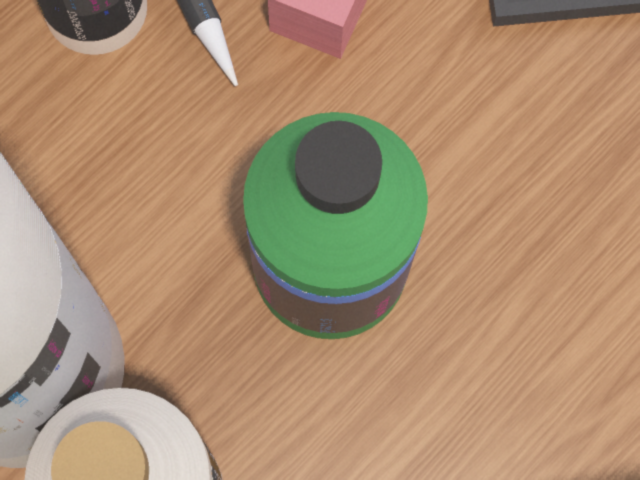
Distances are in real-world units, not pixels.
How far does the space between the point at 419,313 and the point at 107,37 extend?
18.9cm

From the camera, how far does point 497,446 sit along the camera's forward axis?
567 millimetres

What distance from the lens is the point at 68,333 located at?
445mm

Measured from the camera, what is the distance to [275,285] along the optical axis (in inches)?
20.32

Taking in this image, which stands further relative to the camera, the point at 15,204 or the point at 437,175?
the point at 437,175

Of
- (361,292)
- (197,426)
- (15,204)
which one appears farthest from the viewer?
(197,426)

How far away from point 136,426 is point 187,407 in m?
0.124

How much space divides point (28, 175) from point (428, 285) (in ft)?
0.617

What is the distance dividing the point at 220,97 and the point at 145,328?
0.372 ft

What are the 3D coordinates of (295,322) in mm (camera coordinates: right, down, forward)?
(-10, 35, 561)

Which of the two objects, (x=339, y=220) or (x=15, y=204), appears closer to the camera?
(x=15, y=204)

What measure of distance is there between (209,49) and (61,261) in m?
0.201

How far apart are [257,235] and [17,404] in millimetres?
107

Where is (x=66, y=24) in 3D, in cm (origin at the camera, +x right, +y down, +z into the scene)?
(-11.3, -9.6, 58.3)

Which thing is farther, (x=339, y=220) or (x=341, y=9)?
(x=341, y=9)

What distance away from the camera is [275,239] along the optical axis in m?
0.479

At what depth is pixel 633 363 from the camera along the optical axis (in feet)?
1.895

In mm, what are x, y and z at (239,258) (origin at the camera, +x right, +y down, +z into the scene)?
(-36, 8, 588)

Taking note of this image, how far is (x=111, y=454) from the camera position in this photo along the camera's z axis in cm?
42.0

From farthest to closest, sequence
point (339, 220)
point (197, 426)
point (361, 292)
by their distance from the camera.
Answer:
1. point (197, 426)
2. point (361, 292)
3. point (339, 220)

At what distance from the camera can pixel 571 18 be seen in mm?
619

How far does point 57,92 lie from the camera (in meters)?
0.608

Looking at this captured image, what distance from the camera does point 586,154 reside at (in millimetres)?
603
